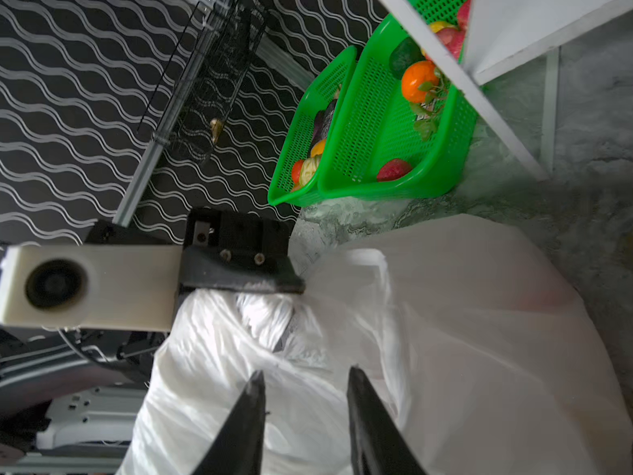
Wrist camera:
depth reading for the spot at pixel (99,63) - 56.7 cm
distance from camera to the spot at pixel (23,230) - 51.8 cm
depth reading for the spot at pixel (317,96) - 78.7 cm
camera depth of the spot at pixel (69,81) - 54.2 cm
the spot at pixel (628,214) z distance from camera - 24.1 cm
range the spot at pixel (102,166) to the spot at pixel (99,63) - 21.1 cm
